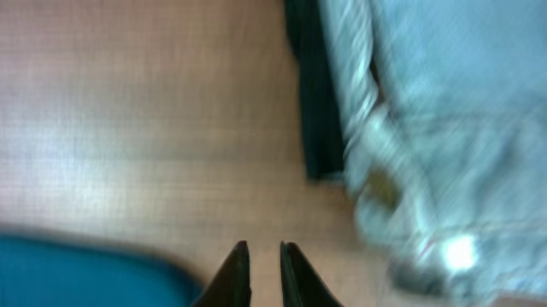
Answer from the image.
Operator: In order to align with the black fabric garment at x=321, y=133, should the arm translate left or right?
Robot: It's right for the black fabric garment at x=321, y=133.
Operator: How much should the hand move up or down, in its own frame, to line up with the black fabric garment at x=321, y=133?
Robot: Jog 2.1 centimeters up.
Operator: How far forward until the jaws are level with the black fabric garment at x=321, y=133?
Robot: Still 6.2 centimeters.
